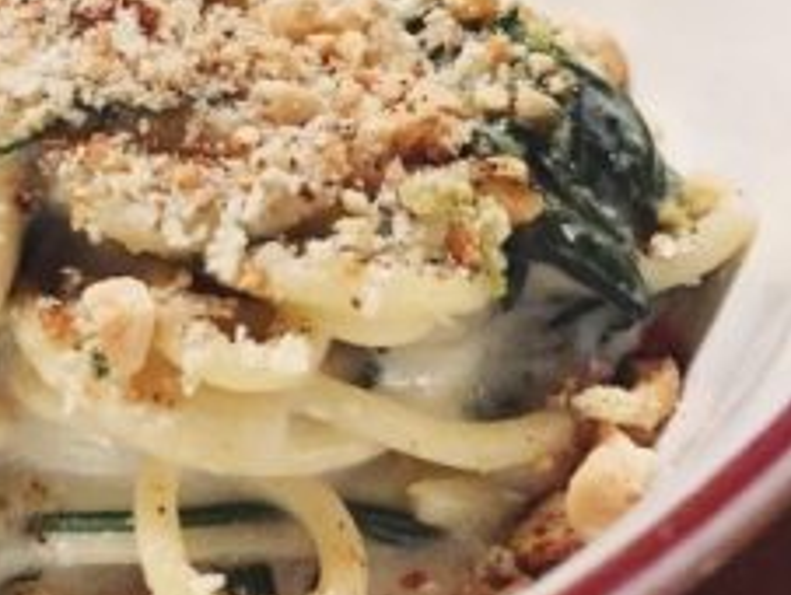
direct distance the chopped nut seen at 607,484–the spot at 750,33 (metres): 0.08
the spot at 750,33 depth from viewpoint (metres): 0.48
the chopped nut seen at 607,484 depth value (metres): 0.44
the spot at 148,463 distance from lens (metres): 0.47
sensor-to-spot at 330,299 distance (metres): 0.46
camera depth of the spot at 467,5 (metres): 0.51
